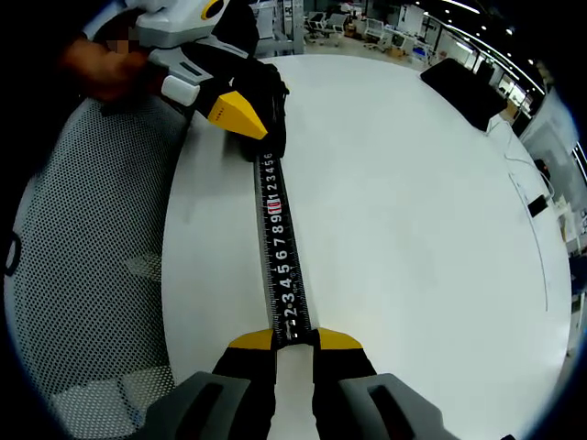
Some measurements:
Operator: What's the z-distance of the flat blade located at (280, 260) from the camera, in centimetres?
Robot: About 12.4 cm from the camera.
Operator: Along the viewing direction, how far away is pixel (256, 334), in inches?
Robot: 3.7 in.
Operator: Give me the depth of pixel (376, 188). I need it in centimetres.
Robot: Looks like 17.1 cm.
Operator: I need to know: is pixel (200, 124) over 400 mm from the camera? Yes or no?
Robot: no
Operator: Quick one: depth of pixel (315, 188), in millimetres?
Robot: Around 172 mm.
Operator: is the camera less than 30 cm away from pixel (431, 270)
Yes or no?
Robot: yes
